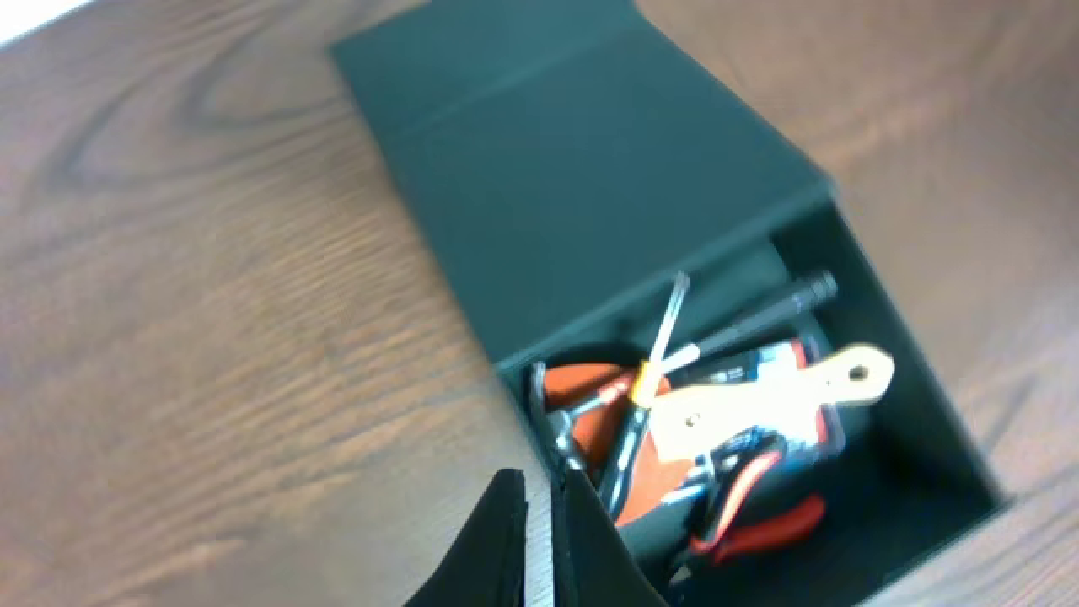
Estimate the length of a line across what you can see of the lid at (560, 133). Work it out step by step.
Actual span ~ 19.6 cm
Opposite edges: (411, 212), (695, 63)
Apparent span = sqrt((695 - 411)**2 + (212 - 63)**2) = 321 px
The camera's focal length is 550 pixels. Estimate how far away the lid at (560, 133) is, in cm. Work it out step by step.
Distance from the camera = focal length * actual span / apparent span = 550 * 19.6 / 321 = 33.6 cm
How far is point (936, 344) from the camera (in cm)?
36.3
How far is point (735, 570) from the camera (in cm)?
33.2
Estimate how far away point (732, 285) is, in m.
0.355
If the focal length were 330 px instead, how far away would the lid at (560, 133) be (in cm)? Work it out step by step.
Distance from the camera = focal length * actual span / apparent span = 330 * 19.6 / 321 = 20.1 cm
